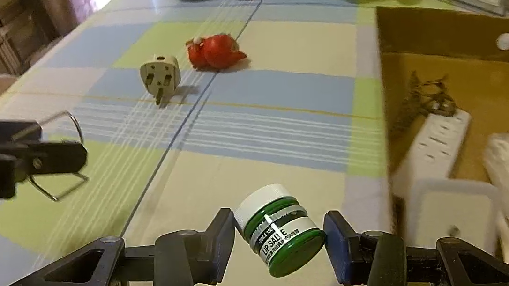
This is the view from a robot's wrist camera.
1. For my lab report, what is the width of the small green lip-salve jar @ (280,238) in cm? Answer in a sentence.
The real width of the small green lip-salve jar @ (280,238) is roughly 3.5 cm.
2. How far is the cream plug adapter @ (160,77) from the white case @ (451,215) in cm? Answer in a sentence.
Measured in 3D, the distance from the cream plug adapter @ (160,77) to the white case @ (451,215) is 33.4 cm.
